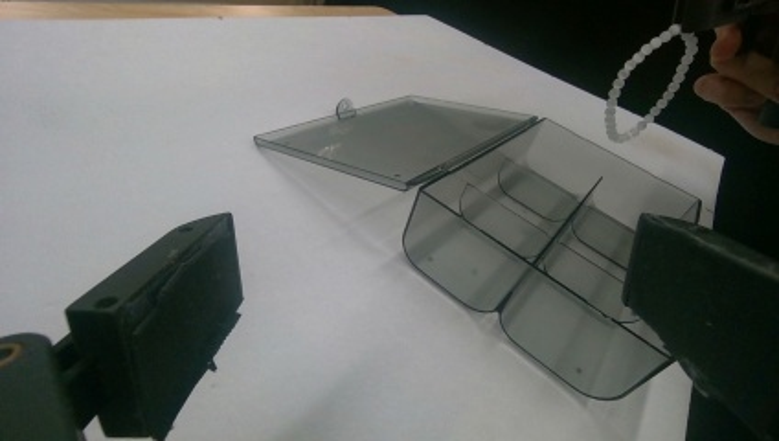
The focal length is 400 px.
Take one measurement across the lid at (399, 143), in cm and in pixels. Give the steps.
Real span ~ 15.5 cm
Endpoints: (258, 143), (498, 143)
Span in pixels = 498 - 258 = 240 px
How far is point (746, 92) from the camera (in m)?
0.276
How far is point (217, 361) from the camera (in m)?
0.147
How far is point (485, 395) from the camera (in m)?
0.165
